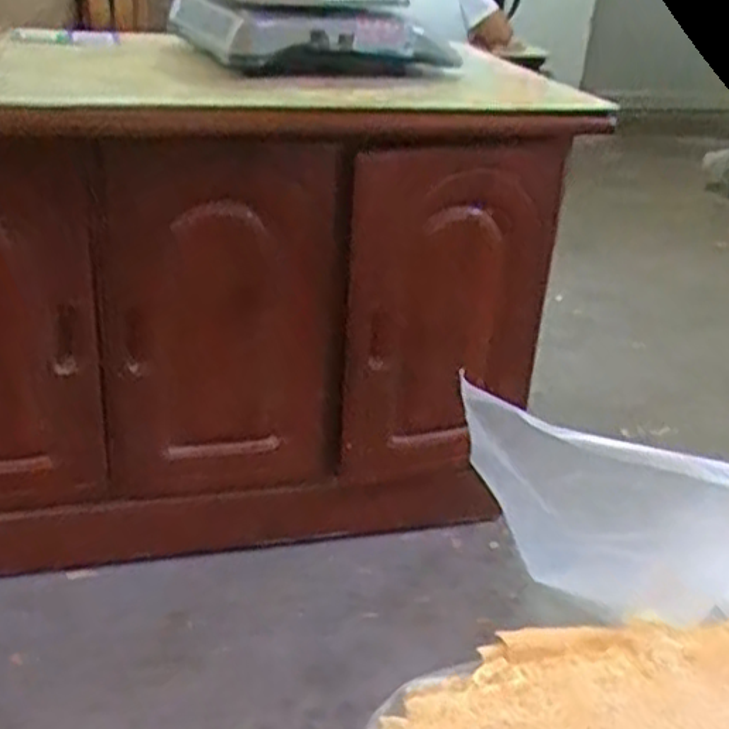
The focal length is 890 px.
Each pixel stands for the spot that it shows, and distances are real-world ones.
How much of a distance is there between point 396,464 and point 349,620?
10.70 inches

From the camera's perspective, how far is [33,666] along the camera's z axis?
1.195 metres

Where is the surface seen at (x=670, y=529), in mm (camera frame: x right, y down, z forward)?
(186, 100, 542)

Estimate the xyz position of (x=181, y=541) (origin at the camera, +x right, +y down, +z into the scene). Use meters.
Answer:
(-0.281, 0.272, 1.368)

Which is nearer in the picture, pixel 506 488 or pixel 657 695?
pixel 657 695

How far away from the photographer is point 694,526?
530mm

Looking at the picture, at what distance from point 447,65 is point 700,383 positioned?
38.44 inches

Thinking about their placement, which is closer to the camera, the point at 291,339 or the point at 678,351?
the point at 291,339

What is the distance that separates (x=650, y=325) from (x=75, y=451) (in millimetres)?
1426

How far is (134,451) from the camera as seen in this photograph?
1308mm

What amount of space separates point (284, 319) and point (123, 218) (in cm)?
31.5

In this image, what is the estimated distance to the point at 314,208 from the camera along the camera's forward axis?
3.930ft

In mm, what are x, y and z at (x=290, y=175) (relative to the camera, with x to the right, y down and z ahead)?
(-95, -242, 1146)

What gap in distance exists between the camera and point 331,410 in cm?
132.0

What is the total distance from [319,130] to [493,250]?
298 millimetres

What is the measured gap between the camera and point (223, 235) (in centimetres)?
118.4

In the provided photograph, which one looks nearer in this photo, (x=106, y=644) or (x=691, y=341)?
(x=106, y=644)

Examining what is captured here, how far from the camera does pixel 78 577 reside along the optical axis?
52.44 inches

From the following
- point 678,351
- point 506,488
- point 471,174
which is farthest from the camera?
point 678,351

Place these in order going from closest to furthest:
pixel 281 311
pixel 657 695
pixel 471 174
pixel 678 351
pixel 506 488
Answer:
pixel 657 695 → pixel 506 488 → pixel 471 174 → pixel 281 311 → pixel 678 351

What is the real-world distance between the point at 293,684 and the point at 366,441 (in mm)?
373

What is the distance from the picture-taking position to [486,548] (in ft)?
4.705

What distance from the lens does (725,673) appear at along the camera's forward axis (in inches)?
15.38
